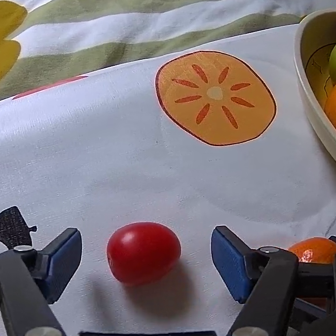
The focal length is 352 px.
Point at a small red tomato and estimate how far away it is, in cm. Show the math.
Position in the image: (144, 253)
Opposite edges: (108, 262), (180, 244)
Apparent span = √((180 − 108)² + (262 − 244)²) = 74 px
Real span ≈ 3.6 cm
Distance = focal length × real span / apparent span = 352 × 3.6 / 74 = 17.1 cm
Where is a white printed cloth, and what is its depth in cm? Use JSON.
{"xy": [106, 149], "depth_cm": 20.8}
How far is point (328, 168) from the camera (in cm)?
21.2
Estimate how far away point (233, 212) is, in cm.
19.3
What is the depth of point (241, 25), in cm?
55.0
